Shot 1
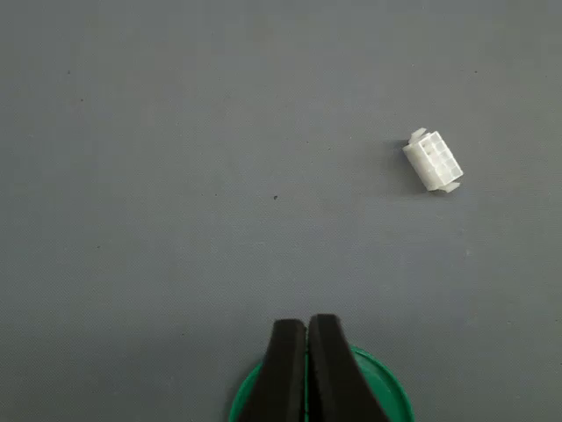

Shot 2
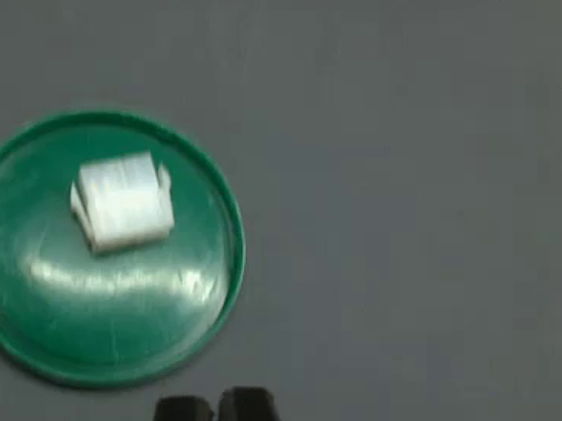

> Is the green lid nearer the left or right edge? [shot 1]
Right.
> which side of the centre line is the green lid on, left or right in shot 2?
Left.
